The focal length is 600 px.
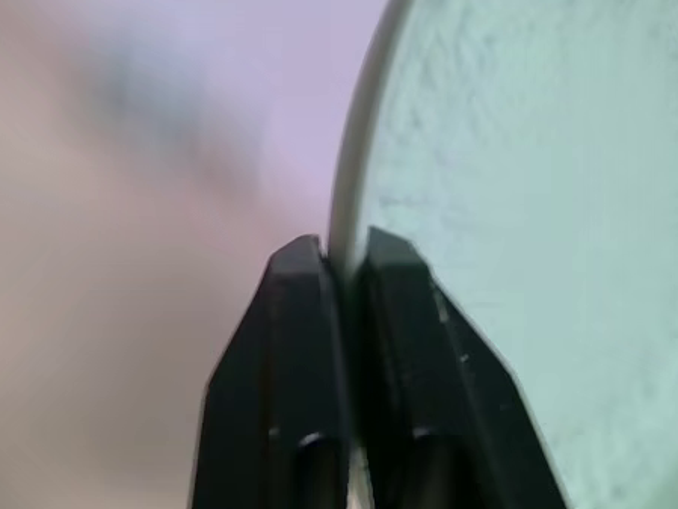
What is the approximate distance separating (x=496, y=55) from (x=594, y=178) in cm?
4.8

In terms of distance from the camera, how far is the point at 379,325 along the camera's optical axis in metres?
0.073

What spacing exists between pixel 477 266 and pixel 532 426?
0.064 m

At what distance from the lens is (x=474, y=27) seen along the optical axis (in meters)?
0.115

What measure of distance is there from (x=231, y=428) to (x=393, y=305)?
2.4cm

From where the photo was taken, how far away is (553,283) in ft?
0.482

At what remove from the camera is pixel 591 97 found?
0.471ft

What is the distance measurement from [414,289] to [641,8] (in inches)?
4.53

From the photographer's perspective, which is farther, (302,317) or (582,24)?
(582,24)

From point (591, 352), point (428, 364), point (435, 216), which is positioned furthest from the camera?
point (591, 352)

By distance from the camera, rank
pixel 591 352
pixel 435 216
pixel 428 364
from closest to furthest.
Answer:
pixel 428 364 < pixel 435 216 < pixel 591 352

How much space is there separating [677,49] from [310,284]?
0.139 meters

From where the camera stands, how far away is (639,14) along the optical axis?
0.485 feet

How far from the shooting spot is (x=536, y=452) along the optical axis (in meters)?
0.066

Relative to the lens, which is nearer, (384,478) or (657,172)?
(384,478)

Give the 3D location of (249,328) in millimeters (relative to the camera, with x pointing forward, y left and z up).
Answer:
(72, 11, -9)

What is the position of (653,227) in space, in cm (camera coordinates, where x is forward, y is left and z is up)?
(17.4, -8.6, 0.8)

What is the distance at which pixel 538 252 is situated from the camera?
0.461 ft

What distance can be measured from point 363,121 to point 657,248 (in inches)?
5.13

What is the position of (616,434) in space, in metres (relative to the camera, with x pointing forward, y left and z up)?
(0.173, -0.075, -0.049)

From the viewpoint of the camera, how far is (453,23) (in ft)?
0.365

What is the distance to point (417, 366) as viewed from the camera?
6.9 cm

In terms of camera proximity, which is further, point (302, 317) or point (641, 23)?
point (641, 23)
